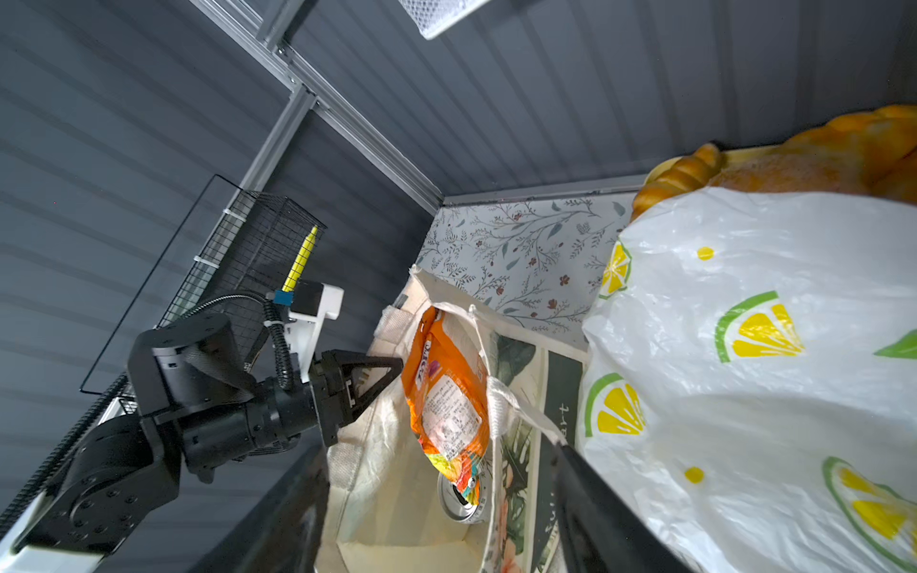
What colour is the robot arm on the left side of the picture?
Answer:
The robot arm is black.
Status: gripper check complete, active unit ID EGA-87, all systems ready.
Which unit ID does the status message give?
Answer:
The unit ID is EGA-87.
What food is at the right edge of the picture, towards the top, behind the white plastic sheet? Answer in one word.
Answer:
Bread
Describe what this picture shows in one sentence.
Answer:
A black robot arm reaches towards an orange packet in an open bag that also holds a can, beside a white plastic cover printed with citrus slices and some bread, with grey corrugated walls behind.
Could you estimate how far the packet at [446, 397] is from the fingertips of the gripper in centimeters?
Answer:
Approximately 19.6 cm.
